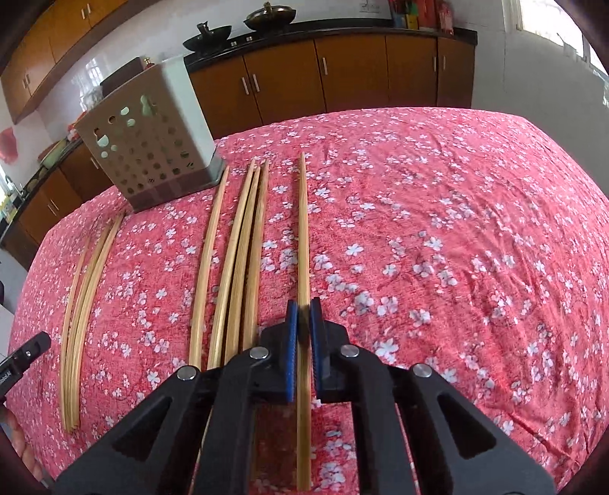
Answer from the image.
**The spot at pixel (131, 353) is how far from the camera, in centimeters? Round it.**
12 centimeters.

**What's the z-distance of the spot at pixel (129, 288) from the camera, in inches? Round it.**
Estimated at 6 inches.

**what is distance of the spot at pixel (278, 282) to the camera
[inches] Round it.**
Roughly 6 inches from the viewpoint.

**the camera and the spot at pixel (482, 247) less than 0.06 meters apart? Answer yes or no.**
no

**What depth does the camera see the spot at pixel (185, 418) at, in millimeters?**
Somewhere near 42 millimeters.

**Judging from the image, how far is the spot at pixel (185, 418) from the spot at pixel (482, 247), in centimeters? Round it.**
The distance is about 18 centimeters.

